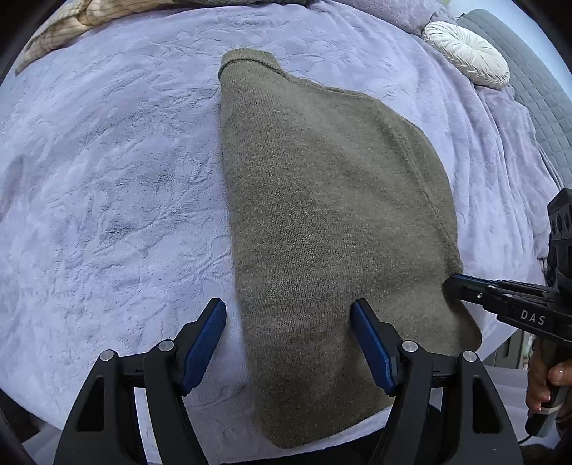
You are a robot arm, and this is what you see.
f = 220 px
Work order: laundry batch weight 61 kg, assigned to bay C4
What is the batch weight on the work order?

61 kg

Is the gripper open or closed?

The gripper is open, with its two black fingers spread apart.

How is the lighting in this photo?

Bright and fairly even

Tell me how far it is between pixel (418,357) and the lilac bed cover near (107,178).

About 23.0 centimeters, straight-line.

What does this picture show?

A black two-fingered gripper is over a brownish-olive piece of fabric lying on a rumpled lilac cover, with a hand holding a black device at the right edge.

